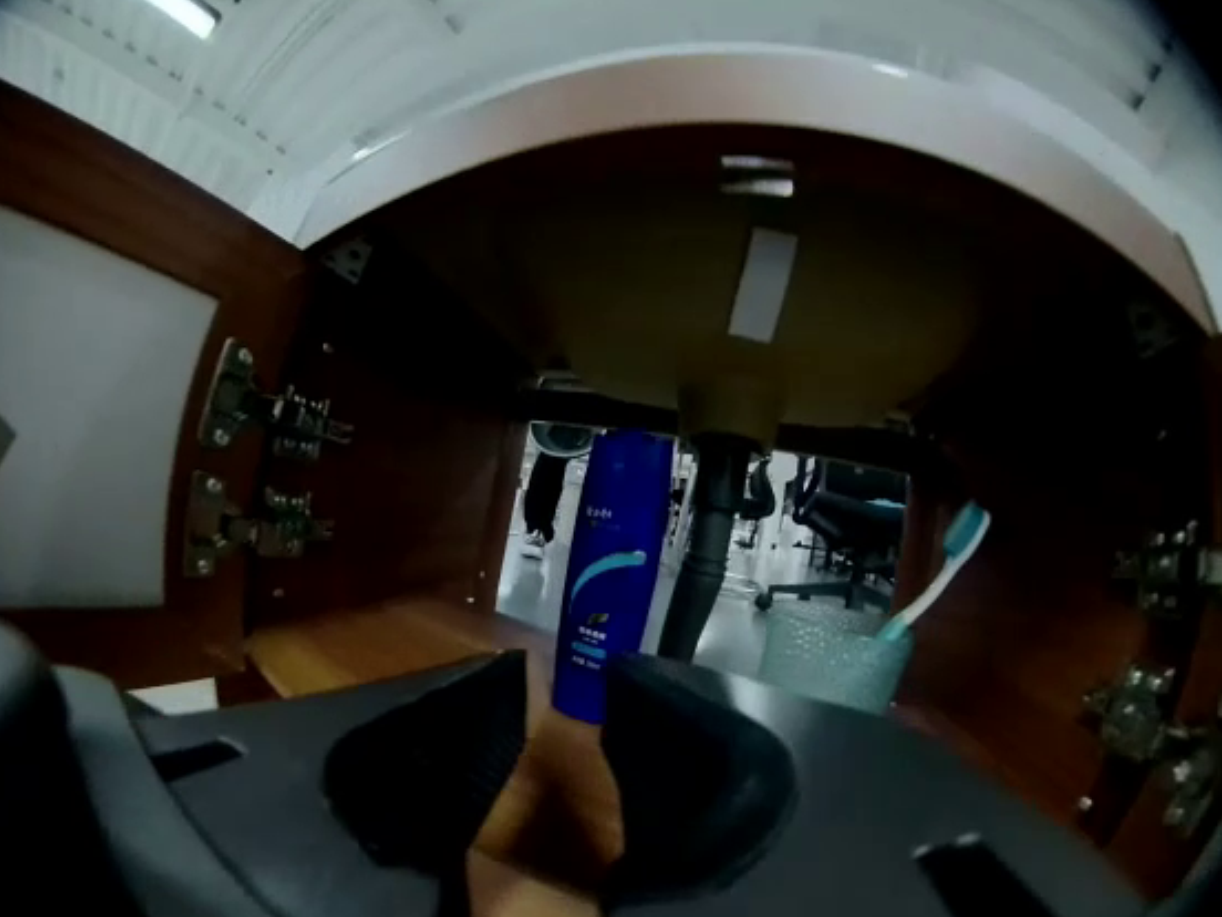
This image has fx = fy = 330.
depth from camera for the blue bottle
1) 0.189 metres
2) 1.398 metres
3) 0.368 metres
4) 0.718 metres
1) 0.189 metres
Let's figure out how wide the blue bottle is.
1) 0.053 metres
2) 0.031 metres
1) 0.053 metres
